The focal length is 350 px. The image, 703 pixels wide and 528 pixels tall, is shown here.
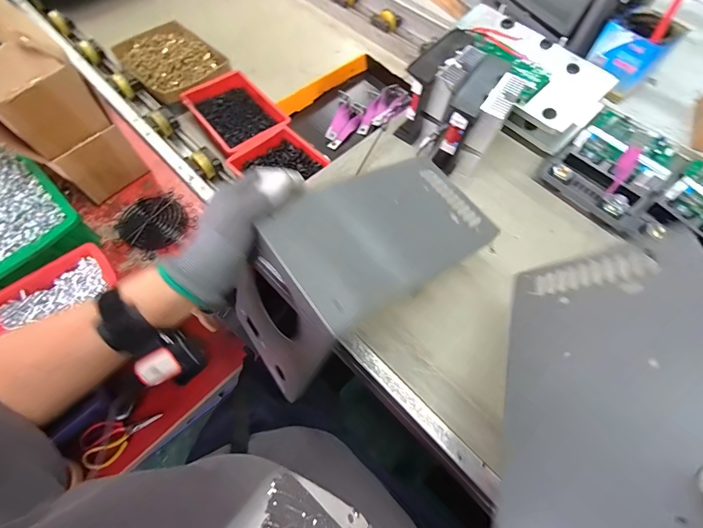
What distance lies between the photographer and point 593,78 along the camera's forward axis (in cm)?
56.2

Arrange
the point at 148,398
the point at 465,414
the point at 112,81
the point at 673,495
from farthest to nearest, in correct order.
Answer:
1. the point at 148,398
2. the point at 112,81
3. the point at 465,414
4. the point at 673,495

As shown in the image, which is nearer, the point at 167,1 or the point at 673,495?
the point at 673,495

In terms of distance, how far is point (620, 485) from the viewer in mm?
236

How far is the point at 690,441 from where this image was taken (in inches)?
8.60

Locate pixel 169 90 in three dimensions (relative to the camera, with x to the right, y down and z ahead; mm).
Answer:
(-359, -342, 689)

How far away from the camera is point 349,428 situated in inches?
42.37

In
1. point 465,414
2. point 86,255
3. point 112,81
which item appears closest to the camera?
point 465,414

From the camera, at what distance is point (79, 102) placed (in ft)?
1.535

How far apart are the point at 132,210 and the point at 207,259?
1.001 feet

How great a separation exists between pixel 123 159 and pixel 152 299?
1.109 ft

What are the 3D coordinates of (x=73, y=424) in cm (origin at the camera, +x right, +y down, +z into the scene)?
(-57.1, 33.0, 72.0)

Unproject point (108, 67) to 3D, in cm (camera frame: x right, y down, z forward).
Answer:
(-52.0, -42.0, 74.8)

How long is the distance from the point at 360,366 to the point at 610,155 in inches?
18.71

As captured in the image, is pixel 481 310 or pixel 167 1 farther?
pixel 167 1

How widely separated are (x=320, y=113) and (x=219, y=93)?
202mm

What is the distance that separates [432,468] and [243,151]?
2.805 feet

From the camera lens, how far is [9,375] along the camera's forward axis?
0.275 metres

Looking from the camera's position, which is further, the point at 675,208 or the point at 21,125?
the point at 675,208

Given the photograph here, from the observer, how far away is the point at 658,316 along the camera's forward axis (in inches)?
10.45

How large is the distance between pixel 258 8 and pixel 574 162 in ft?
2.928

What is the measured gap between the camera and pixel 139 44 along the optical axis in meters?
0.749

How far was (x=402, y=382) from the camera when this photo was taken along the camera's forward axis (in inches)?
16.53
